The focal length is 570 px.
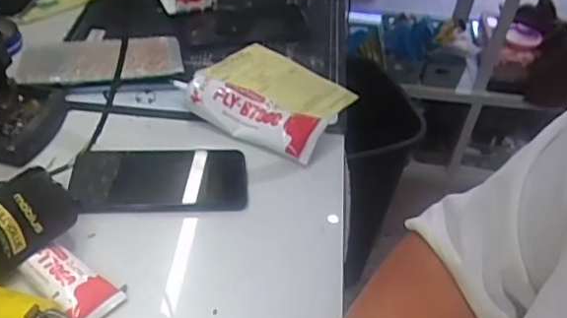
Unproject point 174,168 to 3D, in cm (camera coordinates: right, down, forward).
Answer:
(-10.4, 1.0, 53.2)

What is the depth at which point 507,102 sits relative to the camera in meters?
1.503

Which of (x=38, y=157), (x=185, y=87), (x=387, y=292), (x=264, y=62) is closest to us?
(x=387, y=292)

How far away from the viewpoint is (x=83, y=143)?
56.3 cm

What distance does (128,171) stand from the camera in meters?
0.515

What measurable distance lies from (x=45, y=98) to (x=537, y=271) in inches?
19.37

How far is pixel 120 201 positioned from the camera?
486mm

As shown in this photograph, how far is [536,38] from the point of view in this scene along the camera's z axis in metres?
1.643

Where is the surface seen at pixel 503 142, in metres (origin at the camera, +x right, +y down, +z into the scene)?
(0.628, -0.045, 1.676)

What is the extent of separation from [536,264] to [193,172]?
298 millimetres

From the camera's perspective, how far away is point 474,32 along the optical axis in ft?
5.147

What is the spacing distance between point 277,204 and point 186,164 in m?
0.097

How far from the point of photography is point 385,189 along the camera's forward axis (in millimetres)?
1094

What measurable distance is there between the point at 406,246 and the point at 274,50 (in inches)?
14.82

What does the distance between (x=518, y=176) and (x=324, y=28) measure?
403mm

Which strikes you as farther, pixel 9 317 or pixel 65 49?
pixel 65 49

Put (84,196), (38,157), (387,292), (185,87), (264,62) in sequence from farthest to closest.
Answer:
(264,62) > (185,87) > (38,157) > (84,196) > (387,292)

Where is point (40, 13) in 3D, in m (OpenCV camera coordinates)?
(-0.347, -0.208, 0.807)

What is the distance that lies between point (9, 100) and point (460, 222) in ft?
1.479

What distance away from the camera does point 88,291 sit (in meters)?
0.416

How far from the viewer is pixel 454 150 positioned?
1617mm

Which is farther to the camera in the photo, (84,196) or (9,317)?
(84,196)

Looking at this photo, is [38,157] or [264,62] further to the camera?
[264,62]
